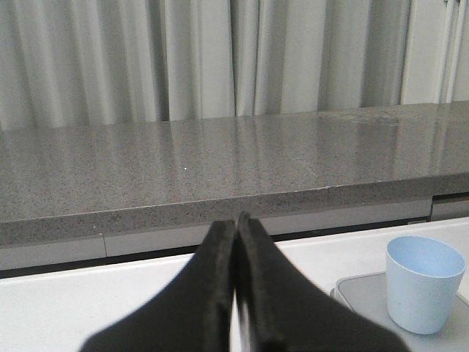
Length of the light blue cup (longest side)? 9.9 centimetres
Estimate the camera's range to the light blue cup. 39.5 centimetres
